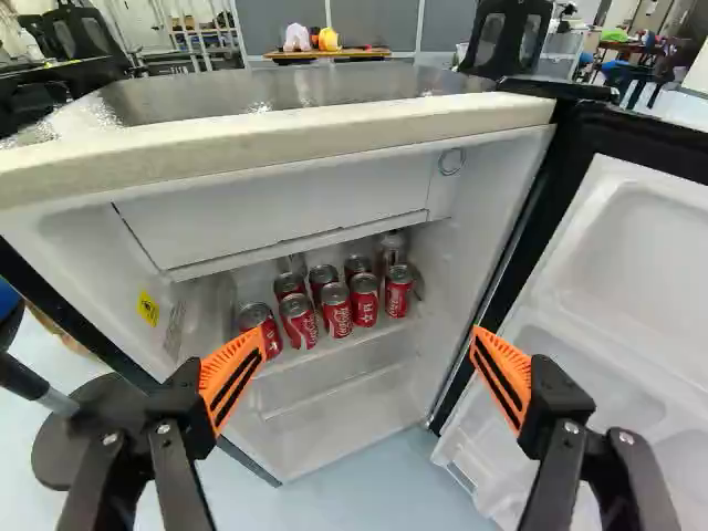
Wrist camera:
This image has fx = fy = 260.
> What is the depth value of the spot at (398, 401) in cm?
roughly 78.1 centimetres
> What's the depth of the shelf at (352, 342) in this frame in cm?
roughly 50.3 centimetres
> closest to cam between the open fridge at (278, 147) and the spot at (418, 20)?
the open fridge at (278, 147)
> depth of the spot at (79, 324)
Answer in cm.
roughly 20.3 centimetres
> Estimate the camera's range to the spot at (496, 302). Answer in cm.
roughly 38.1 centimetres
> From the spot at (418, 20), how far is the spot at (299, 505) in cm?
roughly 341.7 centimetres
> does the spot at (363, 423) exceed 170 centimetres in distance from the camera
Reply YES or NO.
NO
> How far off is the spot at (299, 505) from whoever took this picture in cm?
roughly 61.1 centimetres
